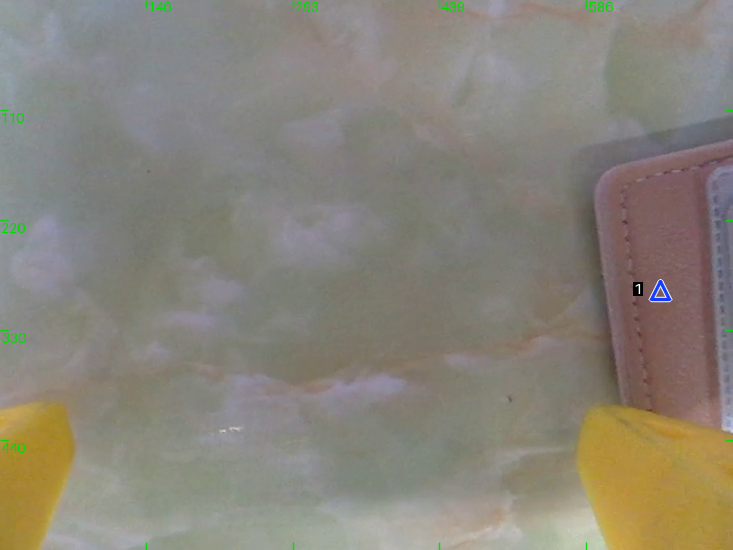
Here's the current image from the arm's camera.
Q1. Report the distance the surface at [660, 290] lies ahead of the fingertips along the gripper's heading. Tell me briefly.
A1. Around 0.9 centimeters to go.

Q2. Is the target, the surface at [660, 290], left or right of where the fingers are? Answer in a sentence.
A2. I'm going with right.

